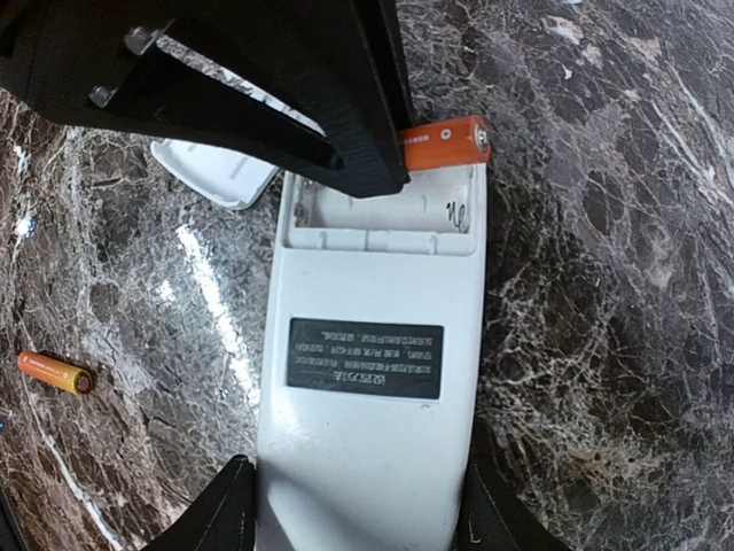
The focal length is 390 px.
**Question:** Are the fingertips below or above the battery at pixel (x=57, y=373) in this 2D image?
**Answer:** below

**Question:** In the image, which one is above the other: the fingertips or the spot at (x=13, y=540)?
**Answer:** the fingertips

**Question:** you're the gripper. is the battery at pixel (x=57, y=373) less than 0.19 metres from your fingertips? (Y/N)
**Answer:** Y

